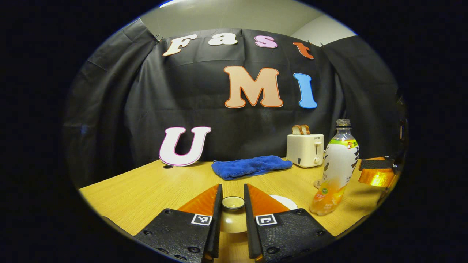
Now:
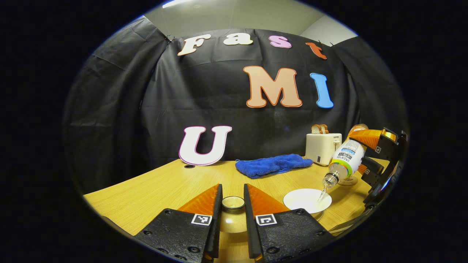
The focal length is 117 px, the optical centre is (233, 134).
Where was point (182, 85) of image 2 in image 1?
[164, 85]
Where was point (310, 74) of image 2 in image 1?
[294, 74]
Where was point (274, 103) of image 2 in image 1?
[253, 104]
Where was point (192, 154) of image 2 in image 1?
[171, 154]
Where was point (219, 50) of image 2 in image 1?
[202, 51]
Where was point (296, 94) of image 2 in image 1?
[277, 95]
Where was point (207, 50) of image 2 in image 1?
[191, 51]
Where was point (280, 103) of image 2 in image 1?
[260, 103]
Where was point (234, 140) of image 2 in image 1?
[212, 141]
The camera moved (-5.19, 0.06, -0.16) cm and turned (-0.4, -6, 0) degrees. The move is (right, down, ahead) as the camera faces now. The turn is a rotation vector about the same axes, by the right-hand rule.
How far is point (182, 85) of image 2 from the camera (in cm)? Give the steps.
Same point in image 1: (164, 85)
Lens distortion: too large to triangulate
Depth ≈ 66.3 cm
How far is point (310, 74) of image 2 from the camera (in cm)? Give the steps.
Same point in image 1: (294, 74)
Lens distortion: too large to triangulate
Depth ≈ 57.4 cm
